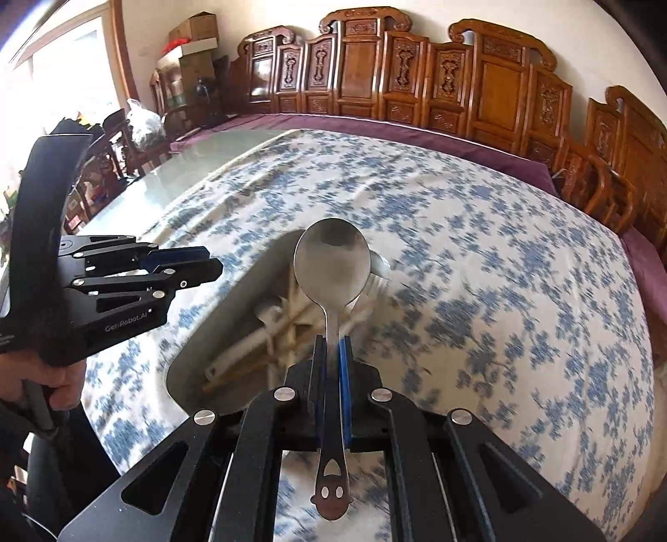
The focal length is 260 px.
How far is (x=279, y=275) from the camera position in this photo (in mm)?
285

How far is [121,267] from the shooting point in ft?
0.475

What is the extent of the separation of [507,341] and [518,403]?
7.0cm

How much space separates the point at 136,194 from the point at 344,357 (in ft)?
2.538

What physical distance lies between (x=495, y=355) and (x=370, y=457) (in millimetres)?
158

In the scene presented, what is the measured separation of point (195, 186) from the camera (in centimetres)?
49.9

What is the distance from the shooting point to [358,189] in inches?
16.54

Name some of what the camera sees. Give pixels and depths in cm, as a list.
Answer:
- tray (200,334): 20.3 cm
- steel spoon (332,267): 14.1 cm

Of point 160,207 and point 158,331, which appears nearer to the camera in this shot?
point 158,331

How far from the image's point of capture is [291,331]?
23.2cm

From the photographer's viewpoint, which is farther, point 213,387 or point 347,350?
point 213,387

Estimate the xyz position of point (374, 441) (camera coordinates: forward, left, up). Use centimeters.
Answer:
(6.6, -1.3, -4.8)

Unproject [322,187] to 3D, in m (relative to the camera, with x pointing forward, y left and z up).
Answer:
(0.431, 0.016, 0.164)

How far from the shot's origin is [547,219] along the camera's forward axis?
0.358 metres

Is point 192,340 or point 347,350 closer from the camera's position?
point 347,350

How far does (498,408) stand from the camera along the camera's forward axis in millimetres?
181

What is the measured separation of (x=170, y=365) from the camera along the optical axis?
17.5cm

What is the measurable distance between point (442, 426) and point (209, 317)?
20.2 cm
